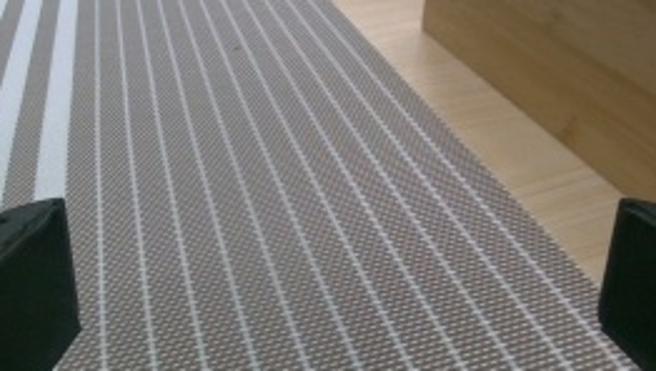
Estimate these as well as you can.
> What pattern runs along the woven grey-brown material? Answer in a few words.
Pale, lengthwise stripes
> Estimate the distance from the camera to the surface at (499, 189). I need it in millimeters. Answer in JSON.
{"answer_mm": 200}
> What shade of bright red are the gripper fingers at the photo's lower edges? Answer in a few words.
They're black, not red
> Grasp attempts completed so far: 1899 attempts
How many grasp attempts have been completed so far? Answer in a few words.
1899 attempts
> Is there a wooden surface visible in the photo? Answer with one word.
Yes
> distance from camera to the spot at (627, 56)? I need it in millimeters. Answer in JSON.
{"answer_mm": 186}
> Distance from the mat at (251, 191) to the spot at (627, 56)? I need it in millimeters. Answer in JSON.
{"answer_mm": 133}
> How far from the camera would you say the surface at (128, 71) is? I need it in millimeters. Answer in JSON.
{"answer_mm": 261}
